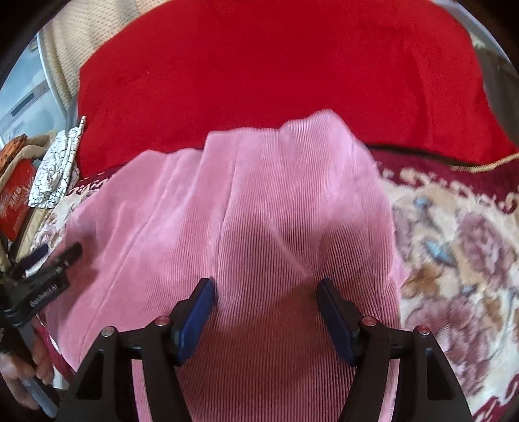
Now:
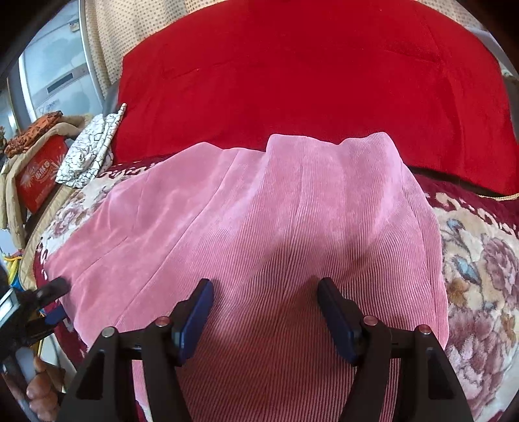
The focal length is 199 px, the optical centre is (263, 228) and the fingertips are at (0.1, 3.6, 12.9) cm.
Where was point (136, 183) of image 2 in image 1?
[92, 200]
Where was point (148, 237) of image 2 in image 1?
[104, 255]
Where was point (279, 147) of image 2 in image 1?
[214, 145]
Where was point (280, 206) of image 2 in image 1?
[211, 209]
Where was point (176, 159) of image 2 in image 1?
[125, 171]
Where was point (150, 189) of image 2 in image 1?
[103, 205]
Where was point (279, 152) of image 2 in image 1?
[215, 150]
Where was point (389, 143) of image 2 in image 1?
[335, 124]
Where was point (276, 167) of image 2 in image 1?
[210, 167]
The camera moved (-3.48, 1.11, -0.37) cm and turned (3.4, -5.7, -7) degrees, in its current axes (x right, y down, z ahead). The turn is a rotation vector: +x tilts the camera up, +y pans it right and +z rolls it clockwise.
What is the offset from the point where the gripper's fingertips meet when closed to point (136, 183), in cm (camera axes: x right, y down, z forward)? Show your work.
In image 1: (92, 200)
Lens distortion: too large to triangulate
Estimated depth ≈ 19.2 cm
Right of the camera ≈ -14.7 cm
Down from the camera ≈ -5.2 cm
From the fingertips = (right, down, depth) - fingertips = (-14.7, -5.2, 19.2) - (0.1, 3.6, 12.9) = (-14.8, -8.8, 6.3) cm
Would closing now pinch that exact spot? no
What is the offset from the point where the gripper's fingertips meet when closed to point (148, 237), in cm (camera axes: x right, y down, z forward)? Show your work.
In image 1: (104, 255)
Lens distortion: too large to triangulate
Estimated depth ≈ 16.1 cm
Right of the camera ≈ -10.5 cm
Down from the camera ≈ 0.9 cm
From the fingertips = (right, down, depth) - fingertips = (-10.5, 0.9, 16.1) - (0.1, 3.6, 12.9) = (-10.6, -2.7, 3.2) cm
Would closing now pinch that exact spot? no
